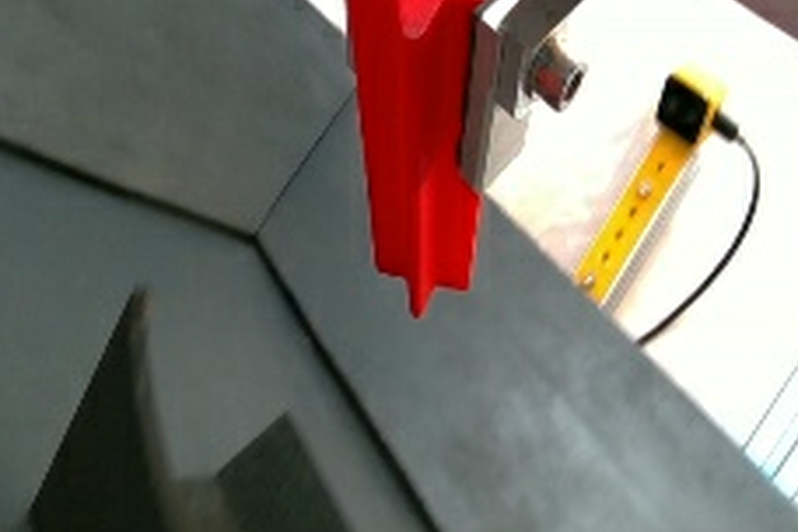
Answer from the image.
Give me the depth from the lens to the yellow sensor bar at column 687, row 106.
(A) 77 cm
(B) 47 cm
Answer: (B) 47 cm
